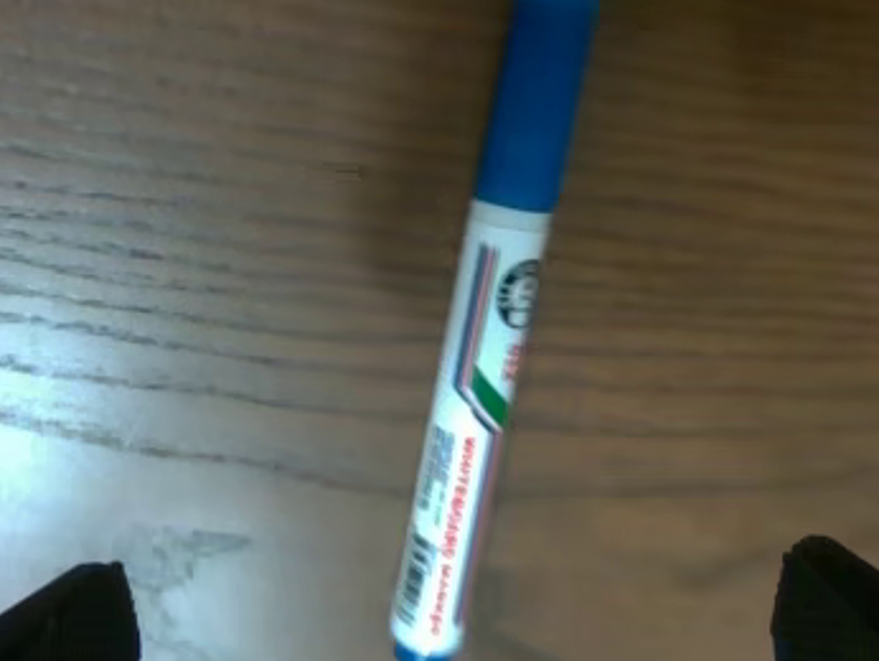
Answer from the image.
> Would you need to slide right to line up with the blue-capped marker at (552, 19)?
Yes
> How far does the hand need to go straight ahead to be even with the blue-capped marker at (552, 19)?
Around 77 mm to go.
